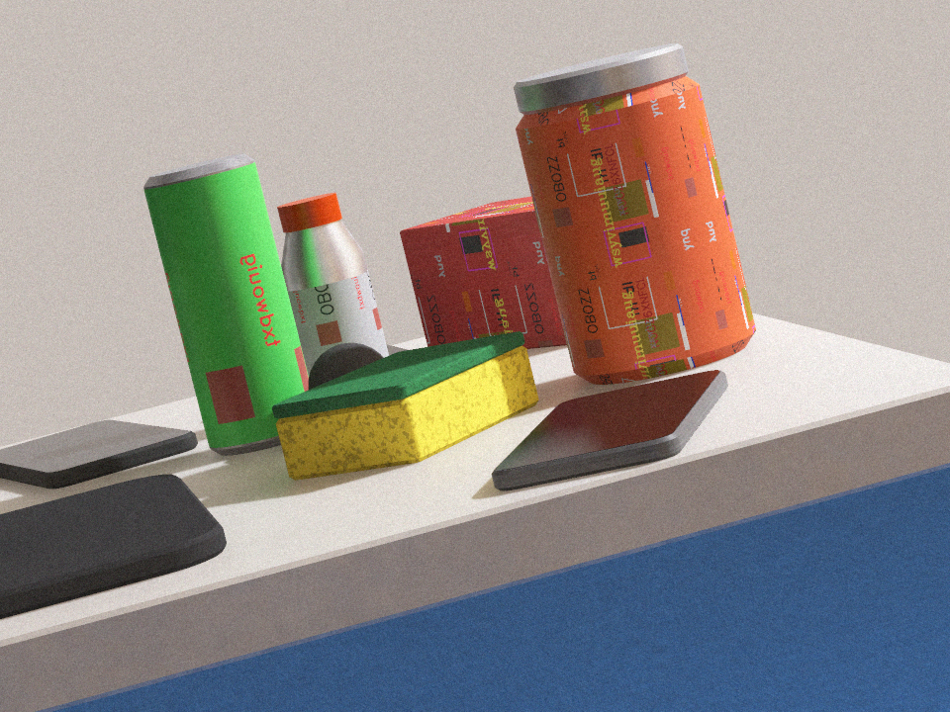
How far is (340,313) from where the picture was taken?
5.158 ft

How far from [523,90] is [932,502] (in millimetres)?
3926

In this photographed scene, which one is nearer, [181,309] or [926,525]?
[181,309]

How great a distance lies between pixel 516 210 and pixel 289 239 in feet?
0.401

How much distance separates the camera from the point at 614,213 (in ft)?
4.594

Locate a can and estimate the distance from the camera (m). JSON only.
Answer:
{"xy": [228, 299], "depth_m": 1.477}

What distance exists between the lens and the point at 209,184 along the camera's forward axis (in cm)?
147.1

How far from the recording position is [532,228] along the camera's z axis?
5.243 feet

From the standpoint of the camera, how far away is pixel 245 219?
1.479 meters

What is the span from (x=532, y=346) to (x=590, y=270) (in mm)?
214

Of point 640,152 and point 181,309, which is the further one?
point 181,309

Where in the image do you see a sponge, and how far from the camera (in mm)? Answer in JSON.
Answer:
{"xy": [405, 406], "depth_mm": 1329}

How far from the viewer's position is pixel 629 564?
5359 millimetres

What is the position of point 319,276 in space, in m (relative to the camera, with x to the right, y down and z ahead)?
(-0.076, -0.039, 1.570)

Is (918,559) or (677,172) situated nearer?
(677,172)

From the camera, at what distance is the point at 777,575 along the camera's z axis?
499.3 cm

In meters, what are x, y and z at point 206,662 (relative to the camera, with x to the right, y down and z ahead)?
(-0.097, 0.111, 1.164)

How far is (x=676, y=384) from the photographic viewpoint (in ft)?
4.332

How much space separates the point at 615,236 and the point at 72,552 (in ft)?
0.966
